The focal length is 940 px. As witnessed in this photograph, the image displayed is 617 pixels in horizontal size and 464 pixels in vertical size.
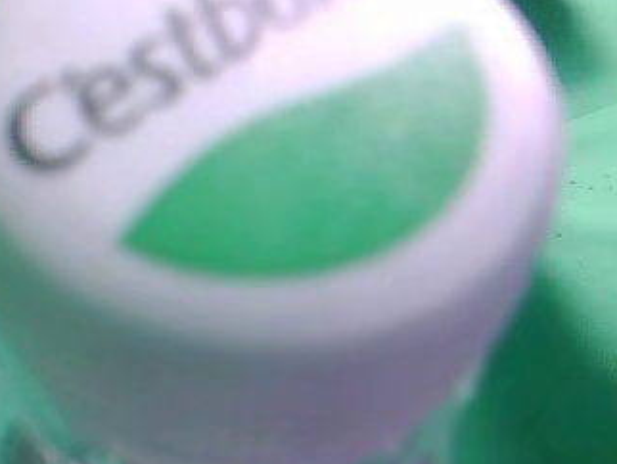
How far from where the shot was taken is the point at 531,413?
462mm

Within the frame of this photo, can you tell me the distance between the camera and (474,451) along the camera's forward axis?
17.53 inches

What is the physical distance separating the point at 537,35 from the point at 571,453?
0.308 m

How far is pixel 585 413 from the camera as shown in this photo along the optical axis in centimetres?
46.8

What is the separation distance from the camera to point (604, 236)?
0.541 meters

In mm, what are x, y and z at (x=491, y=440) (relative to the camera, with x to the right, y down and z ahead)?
(83, 96, 450)

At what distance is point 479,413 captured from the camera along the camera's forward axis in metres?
0.458

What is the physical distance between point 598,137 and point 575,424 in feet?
0.666

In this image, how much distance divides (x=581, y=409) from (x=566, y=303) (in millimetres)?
62

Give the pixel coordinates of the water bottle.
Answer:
[250, 163]

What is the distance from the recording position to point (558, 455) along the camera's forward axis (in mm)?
450

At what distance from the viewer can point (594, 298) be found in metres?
0.513

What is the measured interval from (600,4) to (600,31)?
0.104 ft

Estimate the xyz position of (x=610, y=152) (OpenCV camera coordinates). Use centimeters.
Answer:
(17.6, -4.7, 58.6)

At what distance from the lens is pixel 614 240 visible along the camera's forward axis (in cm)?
54.1
